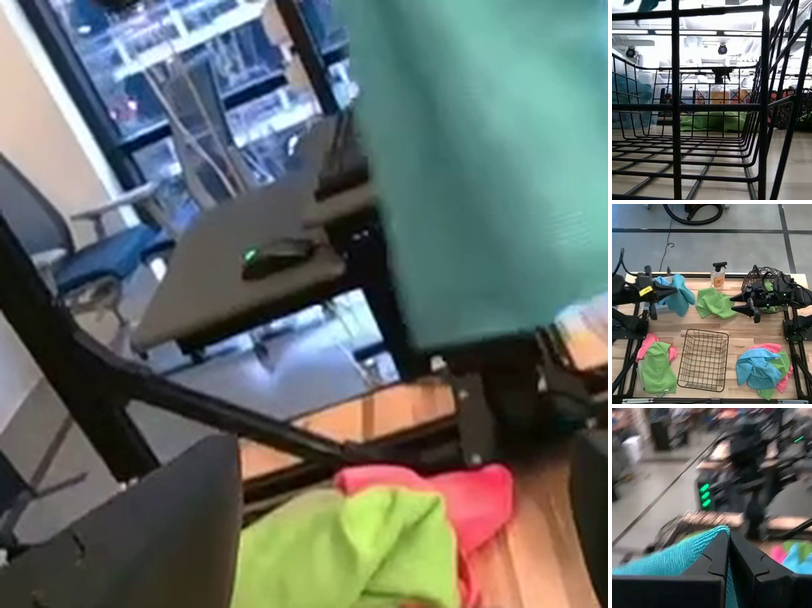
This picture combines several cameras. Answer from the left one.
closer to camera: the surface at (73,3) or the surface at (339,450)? the surface at (339,450)
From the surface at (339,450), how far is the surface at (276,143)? ~2.90 meters
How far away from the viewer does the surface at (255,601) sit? ~0.59 meters
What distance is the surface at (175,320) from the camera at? ~1.20 meters
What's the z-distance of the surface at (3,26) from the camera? ~3.48 meters
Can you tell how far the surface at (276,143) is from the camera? ~3.49 meters
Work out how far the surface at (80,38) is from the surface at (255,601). ~3.44 meters
